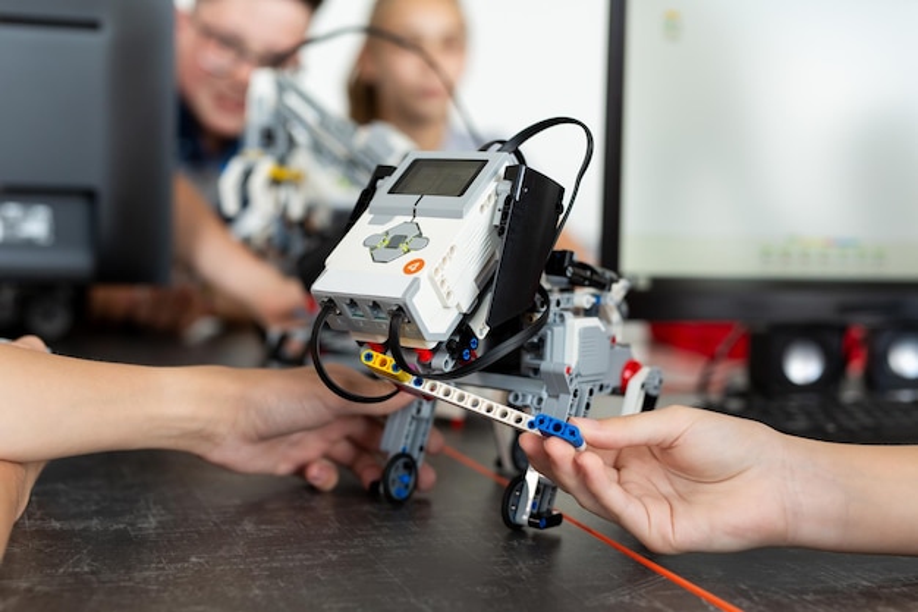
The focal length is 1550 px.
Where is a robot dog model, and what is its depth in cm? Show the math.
Location: (477, 308)
Endpoints: (395, 168), (559, 523)
Size in the image = sqrt((559 - 395)^2 + (523 - 168)^2) = 391 px
Physical size ≈ 20.1 cm
Distance = focal length * physical size / size in the image = 1550 * 20.1 / 391 = 79.7 cm
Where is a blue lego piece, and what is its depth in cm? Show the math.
Location: (557, 429)
Endpoints: (533, 420), (582, 441)
Size in the image = sqrt((582 - 533)^2 + (441 - 420)^2) = 53 px
Physical size ≈ 2.7 cm
Distance = focal length * physical size / size in the image = 1550 * 2.7 / 53 = 79.0 cm
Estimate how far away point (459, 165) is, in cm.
80.6
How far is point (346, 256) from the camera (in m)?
0.790
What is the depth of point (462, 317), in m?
0.783
